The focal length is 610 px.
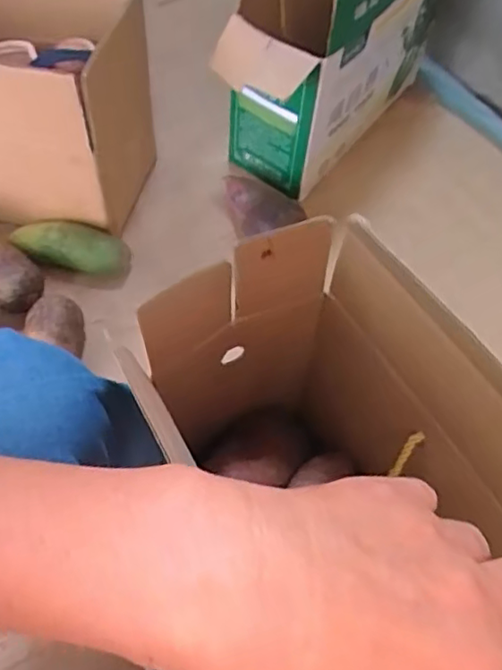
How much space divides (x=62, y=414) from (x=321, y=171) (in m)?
0.74

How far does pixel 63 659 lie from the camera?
613mm

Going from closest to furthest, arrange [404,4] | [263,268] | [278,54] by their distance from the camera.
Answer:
[263,268]
[278,54]
[404,4]

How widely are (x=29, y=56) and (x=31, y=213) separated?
0.21 meters

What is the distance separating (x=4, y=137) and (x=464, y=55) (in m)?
0.79

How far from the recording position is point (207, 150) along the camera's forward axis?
0.97 metres

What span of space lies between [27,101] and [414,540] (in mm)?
629

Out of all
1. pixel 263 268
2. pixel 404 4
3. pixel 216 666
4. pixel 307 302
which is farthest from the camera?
pixel 404 4

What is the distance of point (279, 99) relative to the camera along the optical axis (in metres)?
0.79

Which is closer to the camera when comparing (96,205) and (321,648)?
(321,648)

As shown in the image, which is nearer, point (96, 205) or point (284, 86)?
point (284, 86)

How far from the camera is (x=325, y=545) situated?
17.1cm

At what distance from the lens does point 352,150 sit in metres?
1.01

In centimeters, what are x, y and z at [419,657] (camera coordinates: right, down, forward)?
(4.4, 8.5, 16.8)

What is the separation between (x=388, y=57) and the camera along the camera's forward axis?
0.89 metres

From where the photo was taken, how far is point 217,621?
154 mm

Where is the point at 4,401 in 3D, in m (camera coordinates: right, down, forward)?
(-0.107, 0.029, 0.254)

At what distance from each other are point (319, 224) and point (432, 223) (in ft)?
2.15

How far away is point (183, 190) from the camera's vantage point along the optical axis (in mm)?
971

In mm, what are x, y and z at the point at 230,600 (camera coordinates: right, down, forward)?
(-6, 67, 156)

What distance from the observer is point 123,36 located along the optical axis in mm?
626

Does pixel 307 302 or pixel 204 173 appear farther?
pixel 204 173

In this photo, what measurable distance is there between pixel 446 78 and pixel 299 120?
42.5 cm
